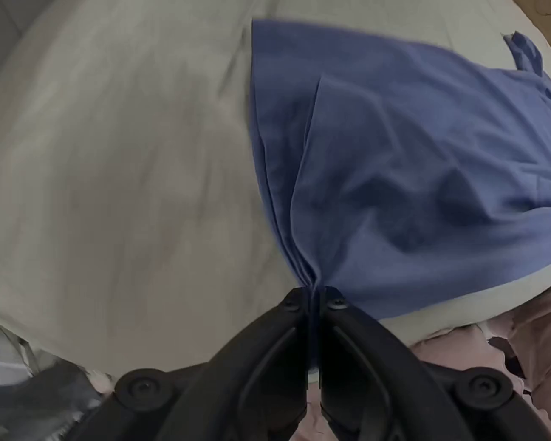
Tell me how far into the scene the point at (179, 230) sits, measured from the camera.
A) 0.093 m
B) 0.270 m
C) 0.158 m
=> C
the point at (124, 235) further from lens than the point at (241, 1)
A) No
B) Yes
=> A
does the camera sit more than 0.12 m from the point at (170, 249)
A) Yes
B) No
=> A
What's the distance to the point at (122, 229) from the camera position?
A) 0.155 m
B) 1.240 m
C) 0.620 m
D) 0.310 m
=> A
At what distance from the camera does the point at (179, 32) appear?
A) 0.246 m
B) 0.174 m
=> B
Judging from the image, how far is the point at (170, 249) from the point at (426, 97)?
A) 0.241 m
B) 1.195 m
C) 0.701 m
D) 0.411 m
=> A
